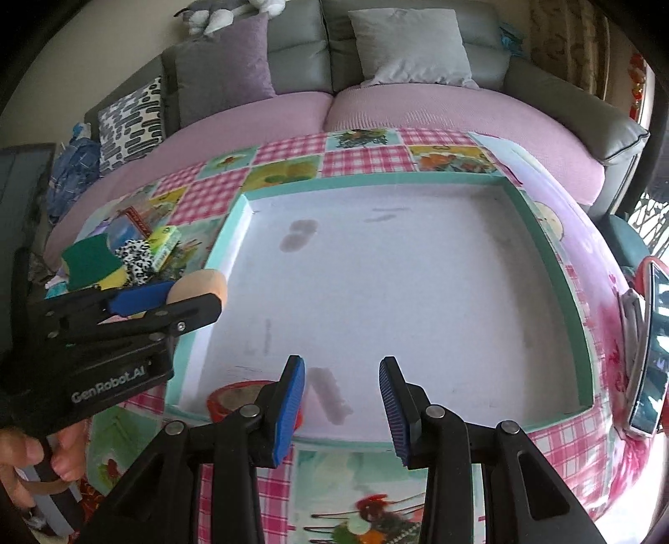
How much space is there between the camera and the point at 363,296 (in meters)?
0.195

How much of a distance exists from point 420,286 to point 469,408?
0.097 meters

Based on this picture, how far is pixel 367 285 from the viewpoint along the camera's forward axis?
0.654 feet

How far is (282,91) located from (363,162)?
765 millimetres

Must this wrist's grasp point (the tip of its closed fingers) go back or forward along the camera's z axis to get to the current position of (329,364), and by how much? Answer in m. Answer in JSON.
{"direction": "forward", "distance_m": 0.041}

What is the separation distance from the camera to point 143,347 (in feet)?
0.245

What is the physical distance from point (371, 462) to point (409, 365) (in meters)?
0.068

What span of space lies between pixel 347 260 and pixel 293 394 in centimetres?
14.4

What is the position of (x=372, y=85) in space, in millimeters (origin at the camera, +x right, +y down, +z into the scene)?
(106, -672, 618)

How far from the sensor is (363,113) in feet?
1.522

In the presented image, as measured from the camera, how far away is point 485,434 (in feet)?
0.205

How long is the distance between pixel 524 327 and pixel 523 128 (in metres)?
0.561

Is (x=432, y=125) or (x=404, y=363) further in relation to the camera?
(x=432, y=125)

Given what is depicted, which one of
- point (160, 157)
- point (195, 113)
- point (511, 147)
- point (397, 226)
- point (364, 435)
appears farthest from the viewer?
point (195, 113)

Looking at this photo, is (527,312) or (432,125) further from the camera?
(432,125)

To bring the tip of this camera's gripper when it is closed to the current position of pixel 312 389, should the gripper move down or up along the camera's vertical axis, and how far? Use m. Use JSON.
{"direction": "down", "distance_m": 0.026}

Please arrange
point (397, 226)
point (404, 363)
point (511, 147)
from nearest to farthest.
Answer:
1. point (404, 363)
2. point (397, 226)
3. point (511, 147)

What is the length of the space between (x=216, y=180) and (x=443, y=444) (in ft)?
1.463

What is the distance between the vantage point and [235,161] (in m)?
0.389

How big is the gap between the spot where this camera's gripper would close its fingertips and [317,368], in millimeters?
46

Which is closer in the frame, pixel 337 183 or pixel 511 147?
pixel 337 183

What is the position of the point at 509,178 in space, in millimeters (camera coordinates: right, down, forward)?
(220, -150, 253)

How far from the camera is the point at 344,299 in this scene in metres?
0.196

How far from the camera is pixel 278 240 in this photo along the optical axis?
9.63 inches

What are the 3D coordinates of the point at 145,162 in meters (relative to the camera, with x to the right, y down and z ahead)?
(-0.662, -0.452, 0.604)

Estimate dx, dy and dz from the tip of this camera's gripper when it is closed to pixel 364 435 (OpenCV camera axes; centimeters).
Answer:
(1.4, 5.0, 1.3)

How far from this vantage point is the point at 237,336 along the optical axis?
19.5cm
